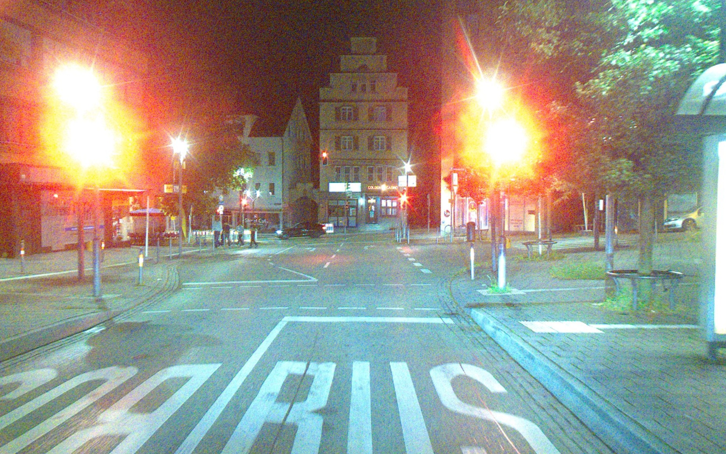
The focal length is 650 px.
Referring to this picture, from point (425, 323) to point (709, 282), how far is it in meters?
4.46

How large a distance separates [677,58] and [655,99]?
0.95 metres

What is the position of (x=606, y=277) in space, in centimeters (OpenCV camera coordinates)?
(587, 116, 1543)

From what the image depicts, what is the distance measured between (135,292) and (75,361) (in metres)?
7.30

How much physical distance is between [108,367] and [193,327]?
2.56 meters

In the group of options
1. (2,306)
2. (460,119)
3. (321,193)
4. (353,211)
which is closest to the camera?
(2,306)

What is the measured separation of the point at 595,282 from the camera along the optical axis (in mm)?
14630

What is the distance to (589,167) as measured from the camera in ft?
31.3

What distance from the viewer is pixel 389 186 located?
226 feet

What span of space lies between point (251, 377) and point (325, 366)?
840 mm

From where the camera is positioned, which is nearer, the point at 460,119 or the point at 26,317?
the point at 26,317

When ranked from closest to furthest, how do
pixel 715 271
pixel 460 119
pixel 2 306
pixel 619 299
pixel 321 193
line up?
pixel 715 271 < pixel 619 299 < pixel 2 306 < pixel 460 119 < pixel 321 193

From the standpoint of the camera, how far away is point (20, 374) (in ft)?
22.8

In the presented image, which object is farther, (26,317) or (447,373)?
(26,317)

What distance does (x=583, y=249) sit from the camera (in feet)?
82.9

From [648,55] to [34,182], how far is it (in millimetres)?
22214

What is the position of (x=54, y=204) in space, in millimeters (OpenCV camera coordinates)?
(-15665, -1107, 33076)

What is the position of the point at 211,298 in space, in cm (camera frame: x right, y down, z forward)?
(-323, 144, 1379)

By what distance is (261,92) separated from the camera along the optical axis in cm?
7267

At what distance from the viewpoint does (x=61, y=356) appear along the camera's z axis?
310 inches

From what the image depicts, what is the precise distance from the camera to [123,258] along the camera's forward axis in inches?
1108

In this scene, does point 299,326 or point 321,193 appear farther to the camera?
point 321,193

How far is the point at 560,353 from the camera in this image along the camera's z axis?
6849 mm
